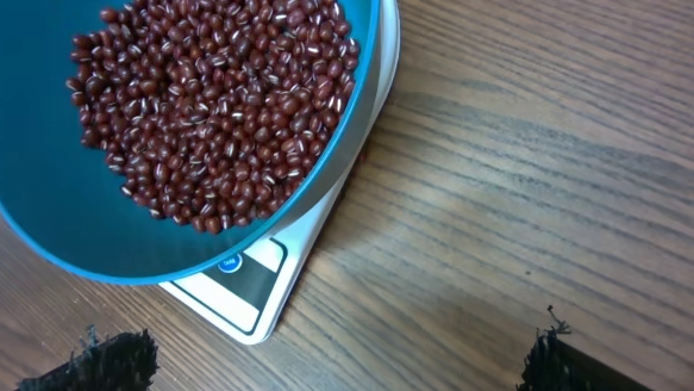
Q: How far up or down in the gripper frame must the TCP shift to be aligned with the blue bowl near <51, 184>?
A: 0.016 m up
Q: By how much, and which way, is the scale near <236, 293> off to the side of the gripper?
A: 0.058 m left
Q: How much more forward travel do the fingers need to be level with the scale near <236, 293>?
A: 0.098 m
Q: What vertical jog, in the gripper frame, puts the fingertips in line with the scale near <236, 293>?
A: 0.054 m down
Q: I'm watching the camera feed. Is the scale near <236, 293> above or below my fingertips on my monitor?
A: above
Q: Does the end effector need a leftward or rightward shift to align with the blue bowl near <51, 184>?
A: left
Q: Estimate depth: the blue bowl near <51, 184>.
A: 0.159 m
